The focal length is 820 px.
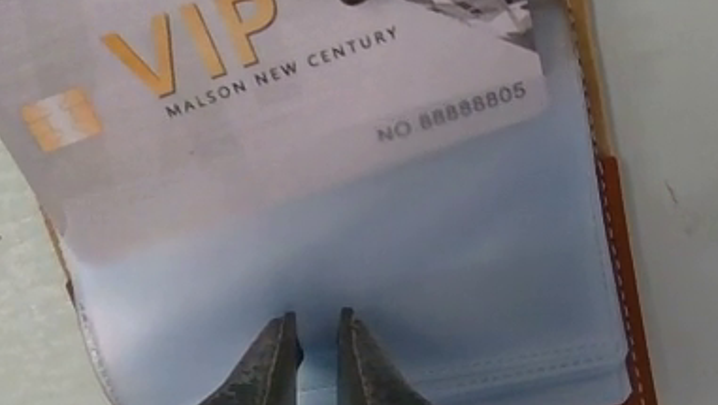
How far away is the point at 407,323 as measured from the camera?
0.15m

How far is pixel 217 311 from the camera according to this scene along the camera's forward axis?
14.7 centimetres

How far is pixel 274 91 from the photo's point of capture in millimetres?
136

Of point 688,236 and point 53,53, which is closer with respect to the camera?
point 53,53

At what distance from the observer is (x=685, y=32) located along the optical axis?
0.479 feet

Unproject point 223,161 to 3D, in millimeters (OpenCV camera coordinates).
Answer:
(-24, -7, 140)

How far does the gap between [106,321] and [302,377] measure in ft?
0.12

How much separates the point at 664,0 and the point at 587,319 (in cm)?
5.7

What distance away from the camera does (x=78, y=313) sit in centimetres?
15.0

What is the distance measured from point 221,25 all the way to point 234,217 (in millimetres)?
33

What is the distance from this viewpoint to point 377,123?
0.14 meters

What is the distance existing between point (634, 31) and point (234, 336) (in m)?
0.09

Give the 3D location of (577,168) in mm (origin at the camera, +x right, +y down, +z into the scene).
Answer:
(37, -6, 142)

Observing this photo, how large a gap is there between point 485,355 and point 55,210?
8.2 centimetres

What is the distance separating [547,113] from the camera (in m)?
0.14

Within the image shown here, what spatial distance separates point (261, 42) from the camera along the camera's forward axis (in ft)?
0.43

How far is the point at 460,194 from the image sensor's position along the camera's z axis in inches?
5.59

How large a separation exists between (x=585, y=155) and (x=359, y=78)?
0.136ft

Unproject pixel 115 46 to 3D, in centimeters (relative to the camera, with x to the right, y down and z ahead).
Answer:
(-4.0, -2.6, 13.4)
